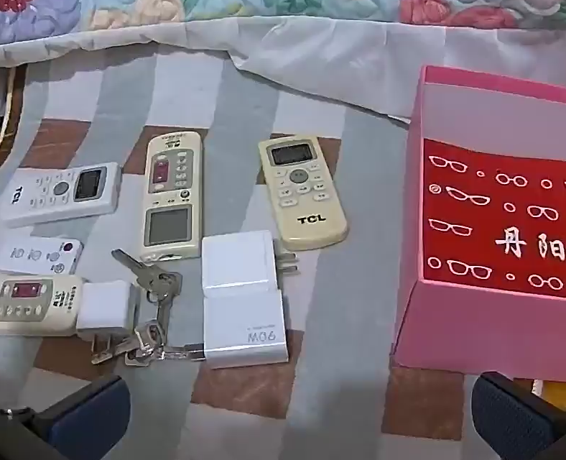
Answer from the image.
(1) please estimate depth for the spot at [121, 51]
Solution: 53.8cm.
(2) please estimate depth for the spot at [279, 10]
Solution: 47.8cm.
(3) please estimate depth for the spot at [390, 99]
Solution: 49.4cm.
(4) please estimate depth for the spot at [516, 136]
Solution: 42.6cm.
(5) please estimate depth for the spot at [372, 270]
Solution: 41.7cm.
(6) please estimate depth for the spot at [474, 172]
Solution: 43.1cm.
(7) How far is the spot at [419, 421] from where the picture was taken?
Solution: 34.0cm.
